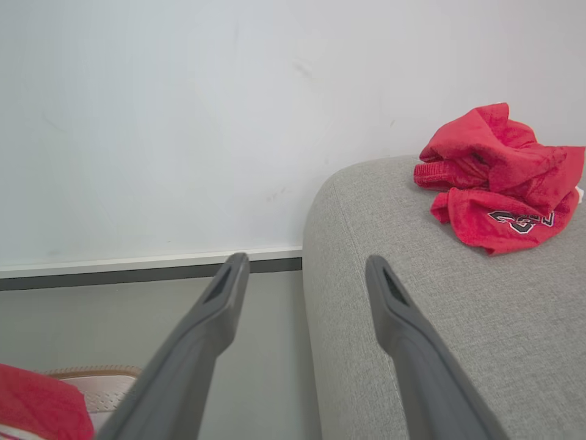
Give a pixel on the grey seat, and its distance along the optical axis in cm.
Answer:
[531, 337], 16.9 centimetres
Quick one: depth of the spot at pixel [261, 227]?
Answer:
roughly 65.7 centimetres
